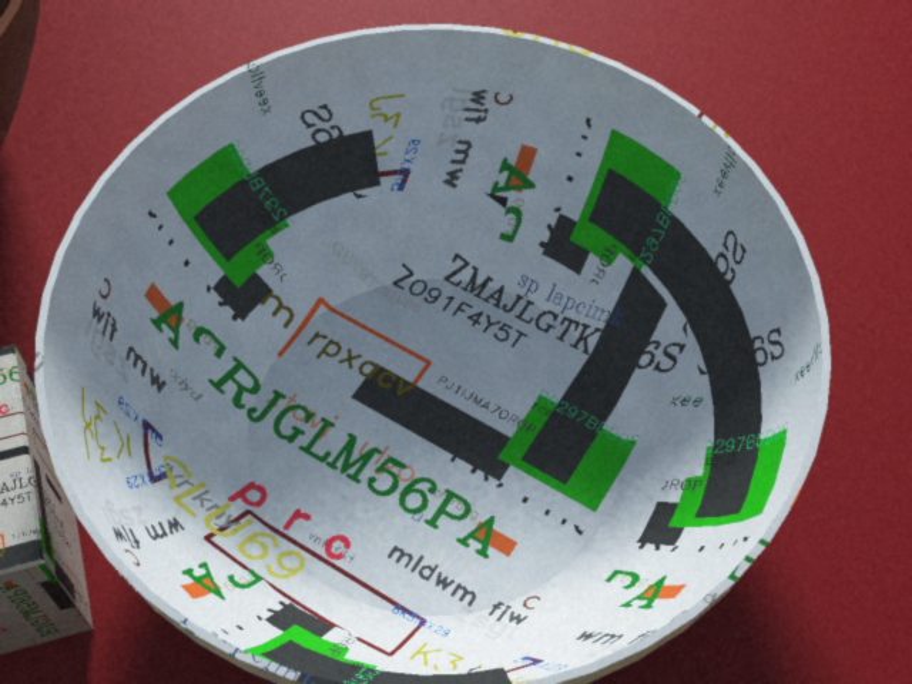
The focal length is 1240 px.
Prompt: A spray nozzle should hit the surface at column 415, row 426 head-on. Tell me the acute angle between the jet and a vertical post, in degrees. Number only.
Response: 0

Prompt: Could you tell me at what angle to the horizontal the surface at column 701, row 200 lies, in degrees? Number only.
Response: 70

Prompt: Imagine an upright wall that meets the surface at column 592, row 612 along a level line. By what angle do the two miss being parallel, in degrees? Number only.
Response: 43

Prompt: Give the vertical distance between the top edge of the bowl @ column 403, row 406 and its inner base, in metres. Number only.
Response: 0.065

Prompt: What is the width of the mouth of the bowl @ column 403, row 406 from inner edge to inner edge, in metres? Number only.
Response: 0.180

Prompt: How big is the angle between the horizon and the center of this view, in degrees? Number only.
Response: 59

